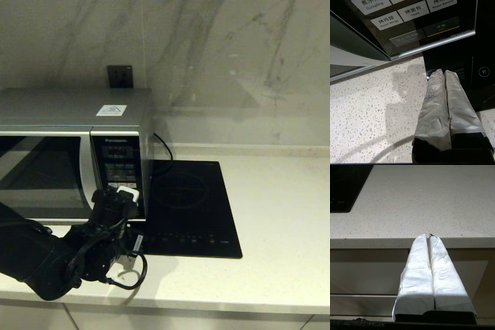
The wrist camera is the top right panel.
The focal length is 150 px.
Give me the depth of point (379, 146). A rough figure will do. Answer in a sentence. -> Point (379, 146) has a depth from the camera of 20 cm.
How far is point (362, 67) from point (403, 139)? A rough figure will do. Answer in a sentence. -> Taking depth into account, point (362, 67) and point (403, 139) are 10 cm apart.
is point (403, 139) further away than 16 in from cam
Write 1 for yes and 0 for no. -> 0
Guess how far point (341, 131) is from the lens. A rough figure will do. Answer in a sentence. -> Looking through the camera, point (341, 131) is about 23 cm away.
